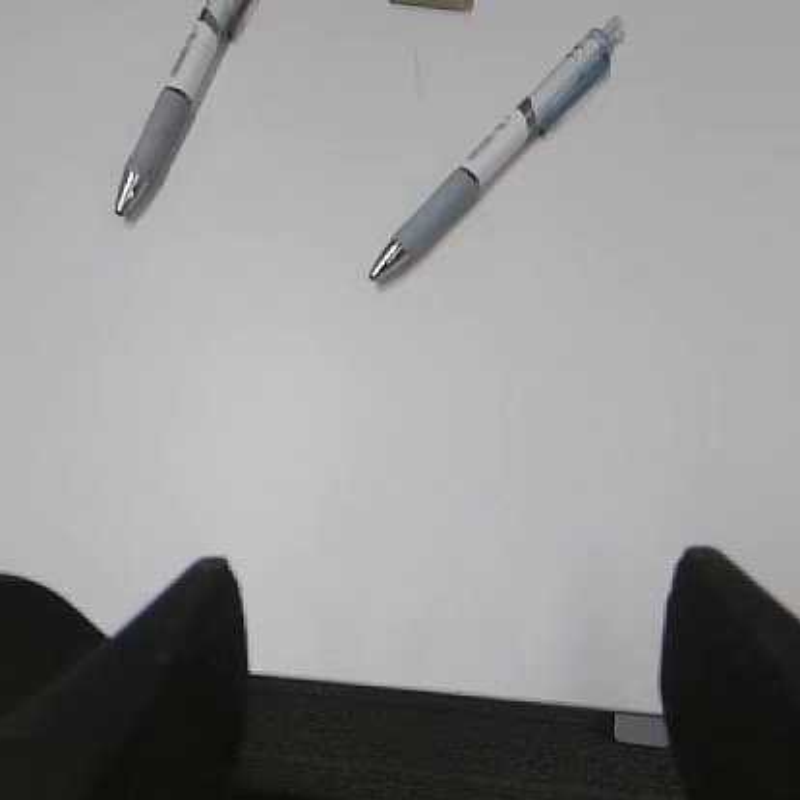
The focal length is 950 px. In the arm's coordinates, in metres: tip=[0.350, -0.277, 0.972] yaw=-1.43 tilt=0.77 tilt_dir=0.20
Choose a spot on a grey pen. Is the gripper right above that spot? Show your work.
Grey pen: pixel (586, 66)
Spot straight below the gripper: (482, 708)
Offset right in the image ≈ 0.045 m
Offset up in the image ≈ 0.235 m
Image right, in the arm's axes = (cos(yaw), sin(yaw)) = (cos(-1.43), sin(-1.43)) = (0.140, -0.990)
Image up, in the arm's axes = (-sin(yaw), cos(yaw)) = (0.990, 0.140)
Move = offset right * image right + offset up * image up = 0.045 * (0.140, -0.990) + 0.235 * (0.990, 0.140) = (0.239, -0.012) m
Goal = tip + move = (0.350, -0.277) + (0.239, -0.012) = (0.589, -0.289) m
Length of the move = sqrt(0.239^2 + (-0.012)^2) = 0.239 m
Lined up (within 0.02 m)? 0.239 >= 0.02, so no
